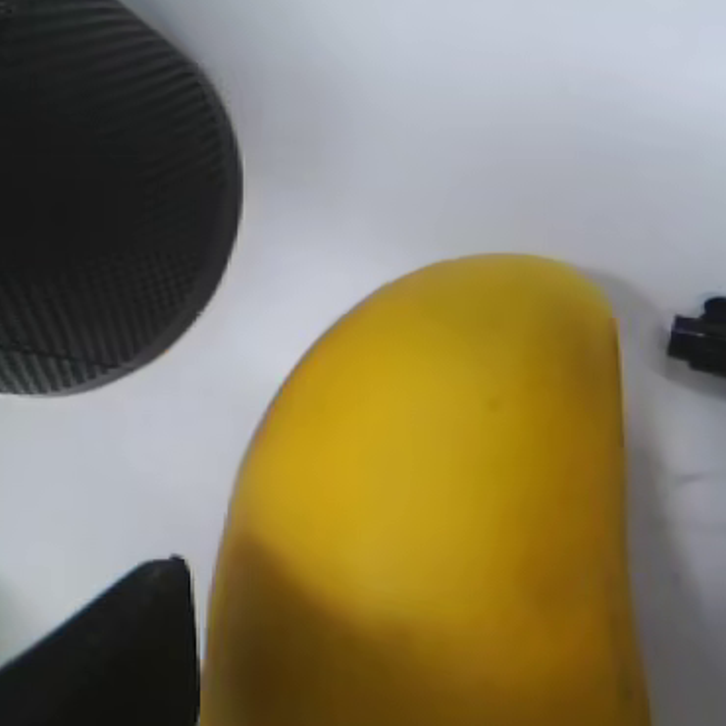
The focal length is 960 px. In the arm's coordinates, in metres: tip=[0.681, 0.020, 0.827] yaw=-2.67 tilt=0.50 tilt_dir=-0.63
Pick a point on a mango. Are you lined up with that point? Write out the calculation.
Mango: pixel (432, 587)
Where the gripper would land: (473, 658)
Offset right in the picture ~ 0.000 m
Offset up in the picture ~ 0.011 m
Picture right, in the arm's axes = (cos(yaw), sin(yaw)) = (cos(-2.67), sin(-2.67)) = (-0.891, -0.454)
Picture up, in the arm's axes = (-sin(yaw), cos(yaw)) = (0.454, -0.891)
Move = offset right * picture right + offset up * picture up = 0.000 * (-0.891, -0.454) + 0.011 * (0.454, -0.891) = (0.005, -0.010) m
Target = tip + move = (0.681, 0.020) + (0.005, -0.010) = (0.686, 0.010) m
Distance to move = sqrt(0.005**2 + (-0.010)**2) = 0.011 m
Lined up (within 0.02 m)? 0.011 < 0.02, so yes
